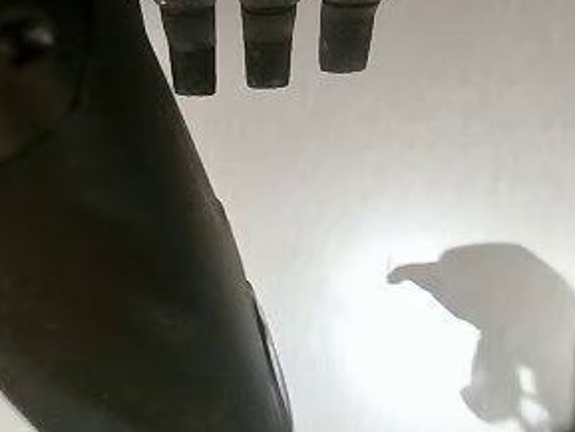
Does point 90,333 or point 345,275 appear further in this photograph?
point 345,275

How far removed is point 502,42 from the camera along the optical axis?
1.998 feet

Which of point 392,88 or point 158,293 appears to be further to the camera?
point 392,88

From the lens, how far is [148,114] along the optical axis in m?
0.067

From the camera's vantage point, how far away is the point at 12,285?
0.063m

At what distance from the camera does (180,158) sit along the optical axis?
73 millimetres

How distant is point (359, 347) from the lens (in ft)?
1.938

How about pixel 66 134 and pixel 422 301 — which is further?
pixel 422 301

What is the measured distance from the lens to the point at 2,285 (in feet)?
0.206

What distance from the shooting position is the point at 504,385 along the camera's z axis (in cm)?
56.4

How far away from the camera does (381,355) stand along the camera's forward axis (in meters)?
0.586

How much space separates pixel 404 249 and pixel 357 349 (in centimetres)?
10.6

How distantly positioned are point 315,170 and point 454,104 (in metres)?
0.148

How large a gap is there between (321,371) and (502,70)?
1.108 ft

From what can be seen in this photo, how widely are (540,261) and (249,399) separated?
21.06 inches

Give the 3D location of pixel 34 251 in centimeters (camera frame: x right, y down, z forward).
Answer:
(-2.7, 0.4, 6.2)

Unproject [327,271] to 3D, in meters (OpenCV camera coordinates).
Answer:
(0.037, 0.054, 0.605)

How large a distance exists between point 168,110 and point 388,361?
0.544 m

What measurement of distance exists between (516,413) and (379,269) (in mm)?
167

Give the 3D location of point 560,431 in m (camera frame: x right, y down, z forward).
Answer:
(0.228, 0.182, 0.549)

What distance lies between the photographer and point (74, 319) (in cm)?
6.8
